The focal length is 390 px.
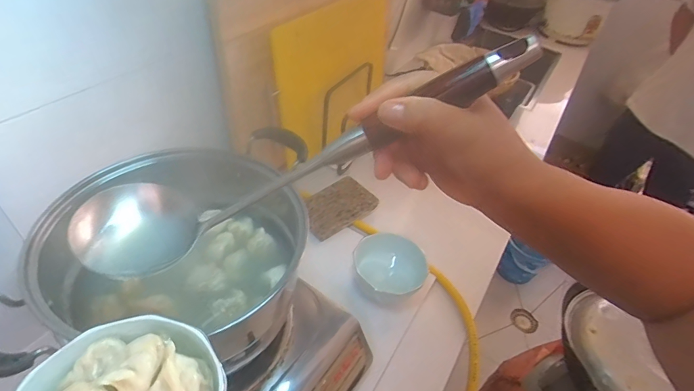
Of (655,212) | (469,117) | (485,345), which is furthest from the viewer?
(485,345)

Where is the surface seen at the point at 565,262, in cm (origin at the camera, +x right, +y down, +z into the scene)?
(18.2, 5.6, 32.7)

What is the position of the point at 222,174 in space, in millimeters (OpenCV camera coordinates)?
(-179, -31, 564)

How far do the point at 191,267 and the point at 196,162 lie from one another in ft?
0.483

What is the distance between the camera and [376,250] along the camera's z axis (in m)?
0.788

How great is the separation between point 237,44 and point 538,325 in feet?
5.927

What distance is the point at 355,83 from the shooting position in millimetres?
1186

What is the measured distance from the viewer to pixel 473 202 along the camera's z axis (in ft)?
0.945

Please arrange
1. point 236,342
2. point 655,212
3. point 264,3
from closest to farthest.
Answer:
point 655,212, point 236,342, point 264,3

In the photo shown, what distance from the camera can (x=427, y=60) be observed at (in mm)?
1248

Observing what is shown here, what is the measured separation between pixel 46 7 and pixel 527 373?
4.988 ft

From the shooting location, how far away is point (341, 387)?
0.583 m

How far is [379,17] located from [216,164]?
70.2 centimetres

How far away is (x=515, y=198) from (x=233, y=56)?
2.125ft

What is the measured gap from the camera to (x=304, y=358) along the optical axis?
560 millimetres

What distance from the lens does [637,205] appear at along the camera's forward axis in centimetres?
30.9

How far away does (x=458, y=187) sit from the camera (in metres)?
0.282

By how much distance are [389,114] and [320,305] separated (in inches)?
17.45

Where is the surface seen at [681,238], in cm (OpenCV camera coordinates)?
(26.1, 3.3, 30.7)

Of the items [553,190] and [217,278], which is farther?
[217,278]

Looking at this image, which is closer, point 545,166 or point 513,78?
point 545,166

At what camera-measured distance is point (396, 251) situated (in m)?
0.785

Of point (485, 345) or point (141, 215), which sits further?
point (485, 345)
